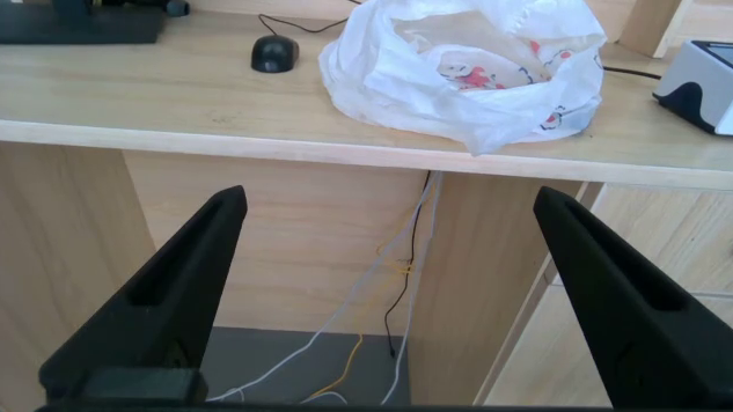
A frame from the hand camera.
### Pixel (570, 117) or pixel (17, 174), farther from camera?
Pixel (17, 174) sits farther back.

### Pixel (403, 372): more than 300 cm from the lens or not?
No

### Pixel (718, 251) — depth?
Somewhere near 37 cm.

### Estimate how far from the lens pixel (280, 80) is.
43 cm.

